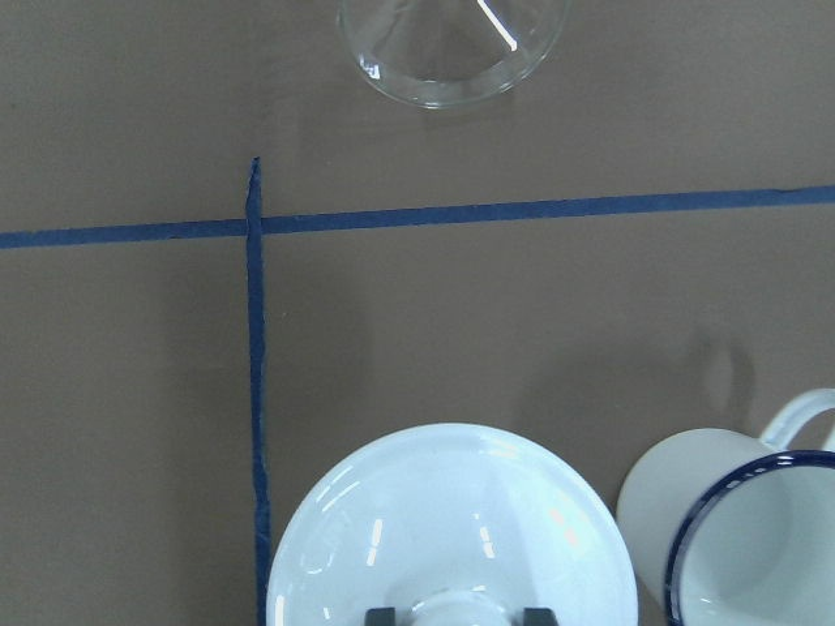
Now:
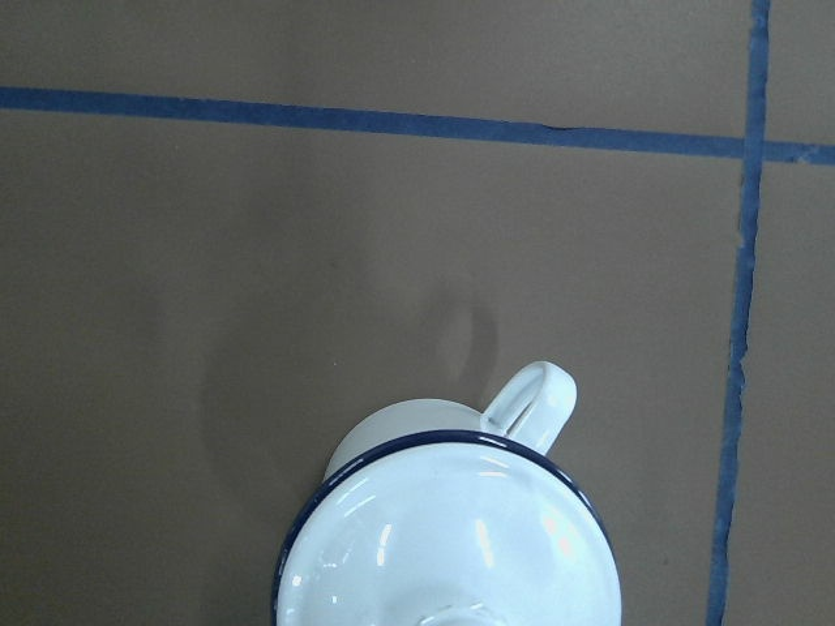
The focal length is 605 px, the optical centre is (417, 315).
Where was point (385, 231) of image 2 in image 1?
[649, 291]
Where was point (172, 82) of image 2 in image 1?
[467, 192]
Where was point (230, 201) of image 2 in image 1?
[520, 280]
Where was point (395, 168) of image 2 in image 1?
[653, 239]
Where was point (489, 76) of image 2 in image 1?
[724, 155]
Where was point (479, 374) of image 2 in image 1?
[742, 404]
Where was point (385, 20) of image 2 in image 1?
[632, 121]
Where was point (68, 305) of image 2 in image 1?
[400, 377]
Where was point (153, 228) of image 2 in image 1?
[461, 309]
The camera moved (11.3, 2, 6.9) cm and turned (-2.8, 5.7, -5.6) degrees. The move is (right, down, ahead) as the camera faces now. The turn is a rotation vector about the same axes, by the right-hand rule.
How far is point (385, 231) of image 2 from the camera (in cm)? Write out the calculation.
Same point in image 1: (649, 291)
Lens distortion: small
Corrected for the turn = (649, 291) rotated by (2.8, -5.7, 5.6) degrees = (585, 282)
Parallax in x = 585 - 385 = 200 px
Pixels from centre = 585 - 417 = 168 px
Depth = (focal length × move right - pixels from centre × move ahead) / parallax = (605 × 11.3 - 168 × 6.9) / 200 = (6836.5 - 1159.2) / 200 = 5677.3 / 200 = 28.4 cm
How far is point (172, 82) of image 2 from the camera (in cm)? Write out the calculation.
Same point in image 1: (467, 192)
Lens distortion: small
Corrected for the turn = (467, 192) rotated by (2.8, -5.7, 5.6) degrees = (420, 164)
Parallax in x = 420 - 172 = 248 px
Pixels from centre = 420 - 417 = 3 px
Depth = (focal length × move right - pixels from centre × move ahead) / parallax = (605 × 11.3 - 3 × 6.9) / 248 = (6836.5 - 20.7) / 248 = 6815.8 / 248 = 27.5 cm
